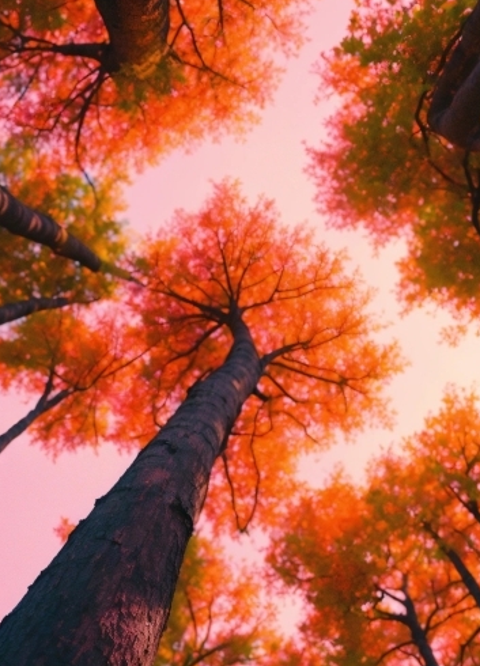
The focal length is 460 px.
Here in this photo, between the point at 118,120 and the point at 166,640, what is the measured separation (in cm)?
1125

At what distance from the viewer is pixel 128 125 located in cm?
919

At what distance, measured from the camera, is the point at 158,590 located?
154 cm

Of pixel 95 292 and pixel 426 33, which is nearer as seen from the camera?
pixel 426 33

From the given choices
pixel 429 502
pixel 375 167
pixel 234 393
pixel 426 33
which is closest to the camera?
pixel 234 393

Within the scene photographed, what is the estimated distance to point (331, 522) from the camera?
11.3 metres

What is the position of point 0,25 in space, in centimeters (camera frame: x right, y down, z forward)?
(-370, -471, 686)

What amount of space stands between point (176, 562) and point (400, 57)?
721cm

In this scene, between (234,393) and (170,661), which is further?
(170,661)

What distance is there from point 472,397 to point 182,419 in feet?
29.0

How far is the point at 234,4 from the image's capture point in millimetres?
8737

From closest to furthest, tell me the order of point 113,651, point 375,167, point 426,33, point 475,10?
1. point 113,651
2. point 475,10
3. point 426,33
4. point 375,167

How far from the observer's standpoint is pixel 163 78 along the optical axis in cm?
632

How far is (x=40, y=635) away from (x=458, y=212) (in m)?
8.75

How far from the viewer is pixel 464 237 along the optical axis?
833 centimetres

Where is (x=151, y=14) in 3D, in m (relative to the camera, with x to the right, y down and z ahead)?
(-0.95, -3.33, 4.82)

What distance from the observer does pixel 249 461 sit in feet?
31.9

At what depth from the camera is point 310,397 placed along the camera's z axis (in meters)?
9.16

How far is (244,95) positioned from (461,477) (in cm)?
836

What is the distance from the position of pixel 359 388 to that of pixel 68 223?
7.25 m

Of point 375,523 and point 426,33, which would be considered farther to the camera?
point 375,523

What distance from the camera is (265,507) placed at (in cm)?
988

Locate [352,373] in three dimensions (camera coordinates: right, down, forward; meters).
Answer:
(1.97, 0.73, 8.38)
